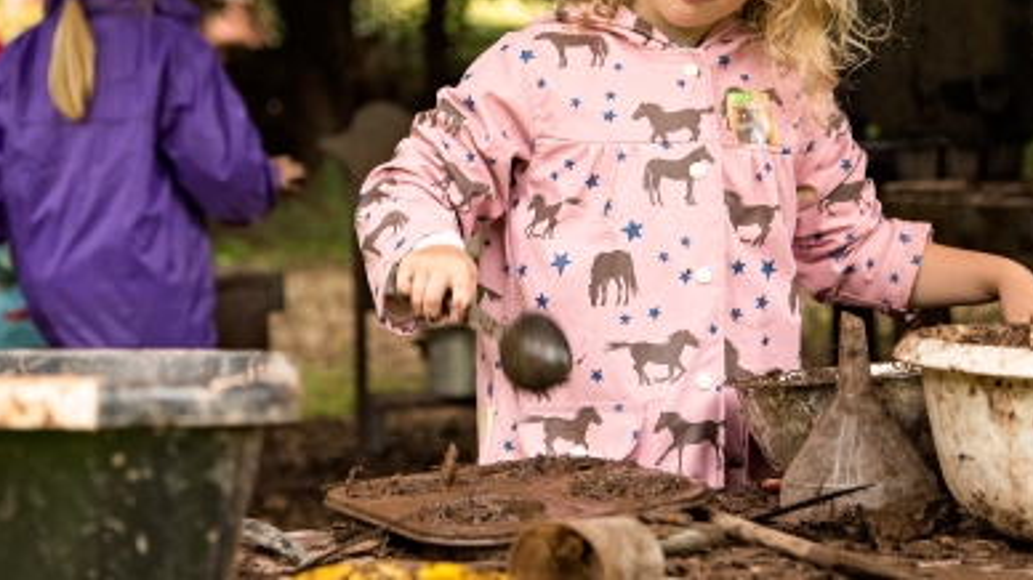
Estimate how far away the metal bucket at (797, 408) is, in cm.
212.9
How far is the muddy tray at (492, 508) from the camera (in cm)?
185.4
